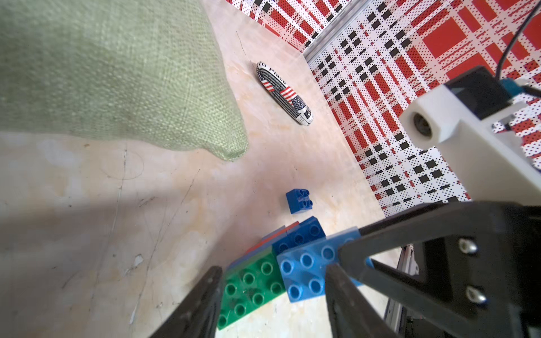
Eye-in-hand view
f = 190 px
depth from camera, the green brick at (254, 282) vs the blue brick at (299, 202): closer
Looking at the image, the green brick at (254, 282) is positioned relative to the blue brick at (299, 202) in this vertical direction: down.
